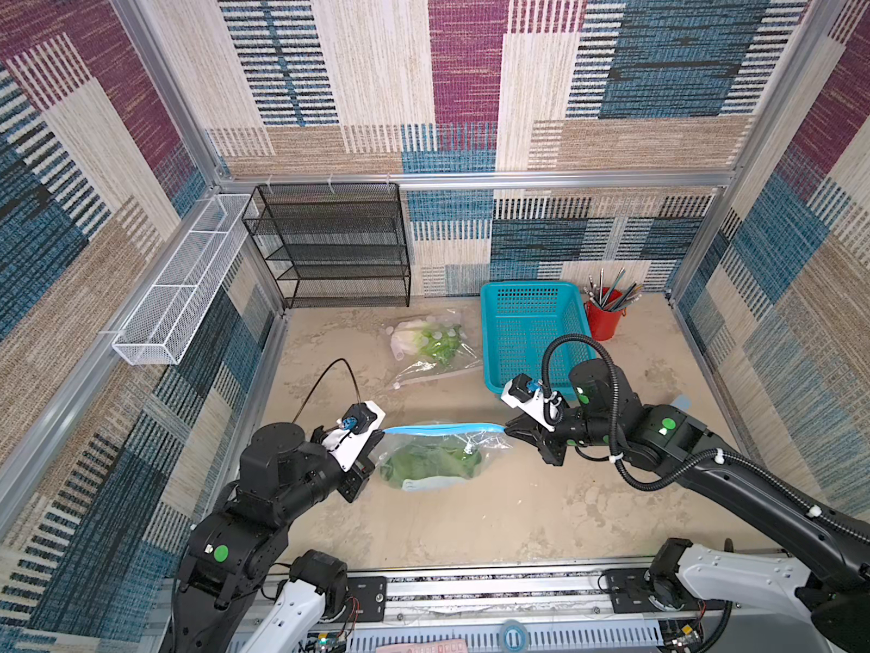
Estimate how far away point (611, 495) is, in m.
0.870
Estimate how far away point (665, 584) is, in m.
0.656
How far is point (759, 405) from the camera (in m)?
0.931
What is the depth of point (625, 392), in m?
0.539
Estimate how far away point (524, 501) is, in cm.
85.7
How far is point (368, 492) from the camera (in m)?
0.882
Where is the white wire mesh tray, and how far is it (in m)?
(164, 326), 0.718 m
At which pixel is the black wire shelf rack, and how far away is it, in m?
(352, 235), 1.100 m
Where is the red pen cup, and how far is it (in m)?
(605, 320), 1.094 m
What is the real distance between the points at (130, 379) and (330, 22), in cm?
70.9
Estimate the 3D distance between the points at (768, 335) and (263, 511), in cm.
100.6
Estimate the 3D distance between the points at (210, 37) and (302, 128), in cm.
19.9
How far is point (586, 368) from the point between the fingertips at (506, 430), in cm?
20.2
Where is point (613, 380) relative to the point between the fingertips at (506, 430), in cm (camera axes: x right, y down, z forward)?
11.7, -10.2, -17.9
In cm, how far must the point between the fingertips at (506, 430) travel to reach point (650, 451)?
25.3
